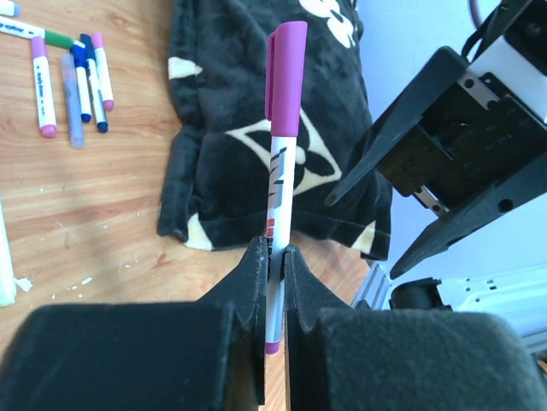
The point at (340, 392) appears at a camera distance of 29 millimeters.
The camera depth at the point at (432, 33) is 690 millimeters.
The distance between the lens and the point at (197, 51) is 486 millimeters.
In camera coordinates, the point at (25, 129) has a depth of 283 millimeters.
The image puts the point at (0, 255) at a depth of 215 millimeters.
Measured from the camera, the point at (443, 235) is 206 millimeters away.
The depth of the point at (481, 78) is 208 millimeters.
In the real scene, the point at (340, 392) and the point at (197, 51) are separated by 533 millimeters, point to point.
